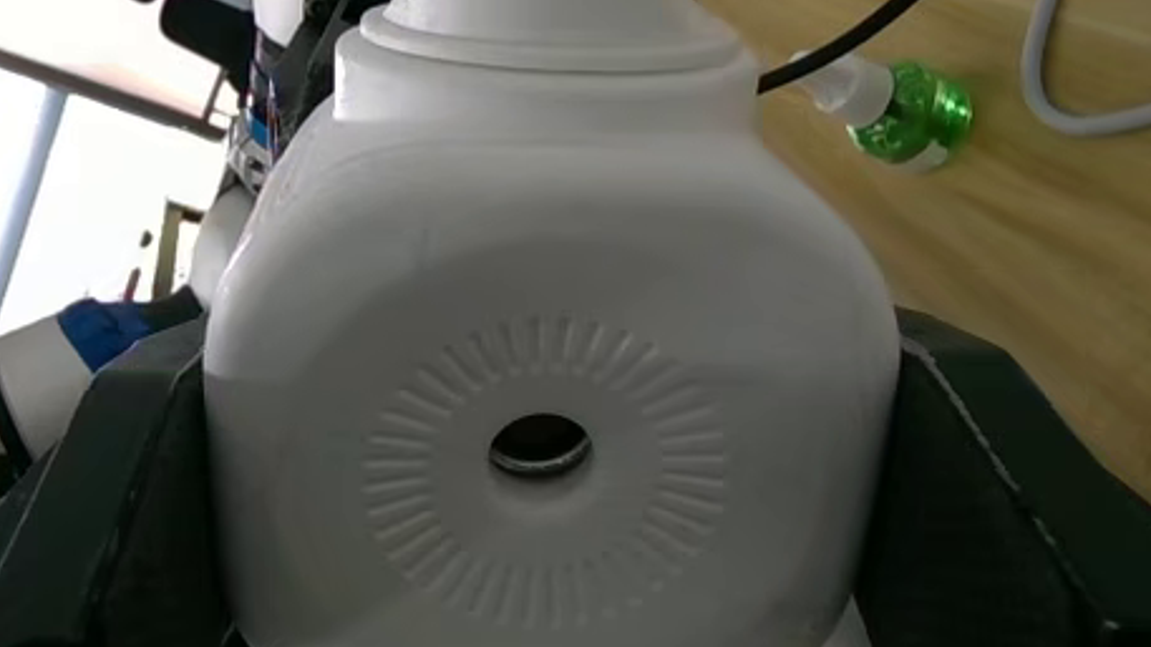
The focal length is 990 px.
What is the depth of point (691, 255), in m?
0.073
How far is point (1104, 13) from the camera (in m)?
0.385
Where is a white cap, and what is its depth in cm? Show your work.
Position in the image: (852, 89)
Endpoints: (821, 109), (890, 73)
Span in pixels = √((890 − 821)² + (109 − 73)²) = 78 px
True span ≈ 3.2 cm
Depth = focal length × true span / span in pixels = 990 × 3.2 / 78 = 40.6 cm
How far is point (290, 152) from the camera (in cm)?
8.6
